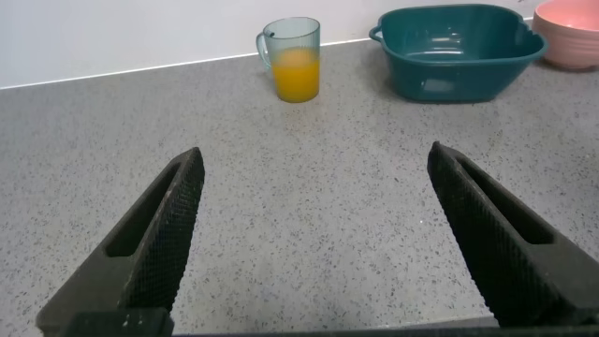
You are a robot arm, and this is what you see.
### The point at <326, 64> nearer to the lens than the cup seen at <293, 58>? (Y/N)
N.

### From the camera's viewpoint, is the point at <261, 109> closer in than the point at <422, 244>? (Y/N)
N.

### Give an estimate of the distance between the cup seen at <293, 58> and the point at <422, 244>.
~0.300 m.

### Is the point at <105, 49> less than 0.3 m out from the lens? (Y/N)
N.

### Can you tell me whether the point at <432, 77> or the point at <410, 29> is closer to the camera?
The point at <432, 77>.

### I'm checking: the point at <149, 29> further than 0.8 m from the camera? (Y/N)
N.

